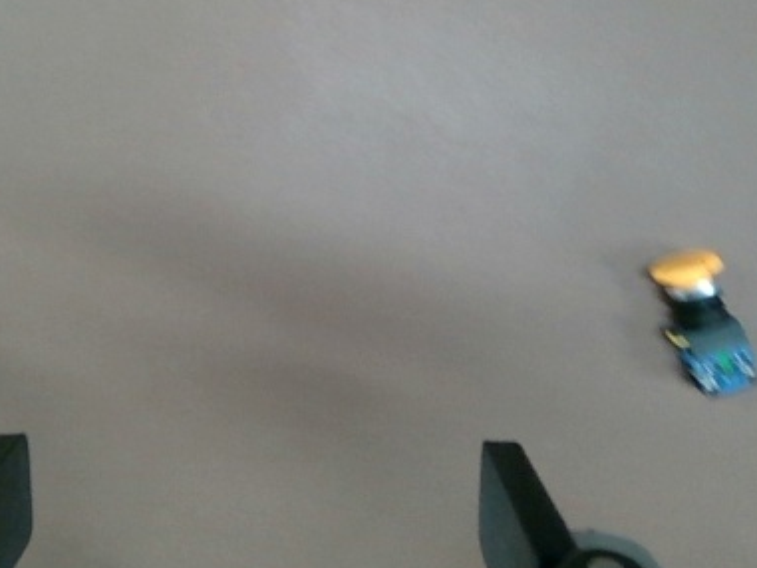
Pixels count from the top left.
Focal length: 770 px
I want to know the distance between the gripper fingertips and the orange-yellow-capped button at pixel (690, 267). Answer: About 366 millimeters
